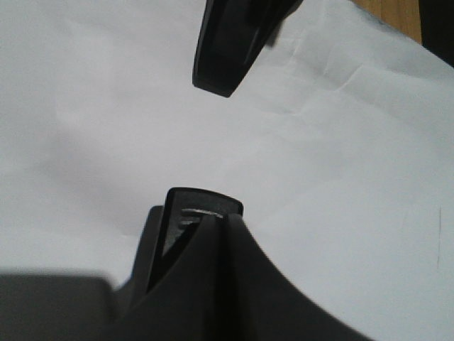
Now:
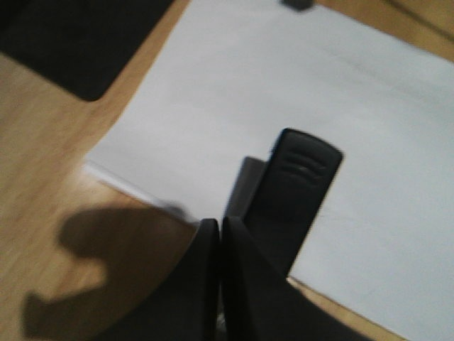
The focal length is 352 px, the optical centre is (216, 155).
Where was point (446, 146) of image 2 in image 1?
[368, 153]
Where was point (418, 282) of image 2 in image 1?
[387, 326]
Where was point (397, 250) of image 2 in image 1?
[354, 293]
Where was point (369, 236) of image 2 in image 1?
[318, 285]
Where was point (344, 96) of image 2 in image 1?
[247, 116]
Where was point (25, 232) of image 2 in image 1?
out of view
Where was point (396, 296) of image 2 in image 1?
out of view
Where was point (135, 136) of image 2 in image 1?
out of view
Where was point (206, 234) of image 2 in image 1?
on the gripper
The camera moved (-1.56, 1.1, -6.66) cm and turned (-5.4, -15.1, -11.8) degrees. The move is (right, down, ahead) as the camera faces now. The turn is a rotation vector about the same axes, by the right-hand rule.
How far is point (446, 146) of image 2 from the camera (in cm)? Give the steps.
In image 1: (368, 153)
Lens distortion: small
Without the rotation = (368, 153) rotated by (5.4, 15.1, 11.8) degrees = (495, 164)
Shift in x = 495 - 446 = 49 px
Pixels from centre = 495 - 216 = 279 px
Depth = (focal length * move right - pixels from centre * move ahead) / shift = (352 * (-1.56) - 279 * (-6.66)) / 49 = (-549.12 - (-1858.14)) / 49 = 1309.02 / 49 = 26.7 cm
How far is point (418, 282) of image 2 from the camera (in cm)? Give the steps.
In image 1: (387, 326)
Lens distortion: small
Without the rotation = (387, 326) rotated by (5.4, 15.1, 11.8) degrees = (465, 356)
Shift in y = 356 - 282 = 74 px
Pixels from centre = 356 - 155 = 201 px
Depth = (focal length * move down - pixels from centre * move ahead) / shift = (352 * 1.1 - 201 * (-6.66)) / 74 = (387.2 - (-1338.66)) / 74 = 1725.86 / 74 = 23.3 cm
